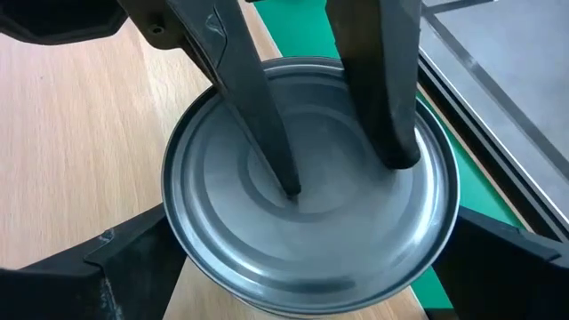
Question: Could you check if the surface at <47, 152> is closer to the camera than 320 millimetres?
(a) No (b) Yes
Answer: b

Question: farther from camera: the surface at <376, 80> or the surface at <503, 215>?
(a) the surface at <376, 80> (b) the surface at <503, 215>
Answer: b

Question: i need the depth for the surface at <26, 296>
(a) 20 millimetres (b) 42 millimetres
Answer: b

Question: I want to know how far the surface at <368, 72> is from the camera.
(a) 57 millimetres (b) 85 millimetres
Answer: b

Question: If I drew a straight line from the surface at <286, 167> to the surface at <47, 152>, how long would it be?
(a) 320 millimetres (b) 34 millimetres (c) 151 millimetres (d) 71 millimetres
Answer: c

